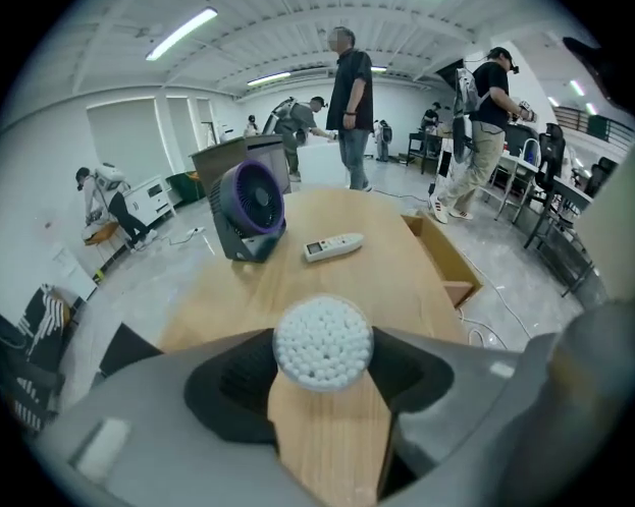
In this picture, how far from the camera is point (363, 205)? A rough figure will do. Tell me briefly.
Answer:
The camera sees point (363, 205) at a depth of 48 centimeters.
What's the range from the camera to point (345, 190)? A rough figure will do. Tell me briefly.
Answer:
Relative to the camera, point (345, 190) sits at a depth of 61 centimeters.
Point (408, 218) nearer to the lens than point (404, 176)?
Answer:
yes
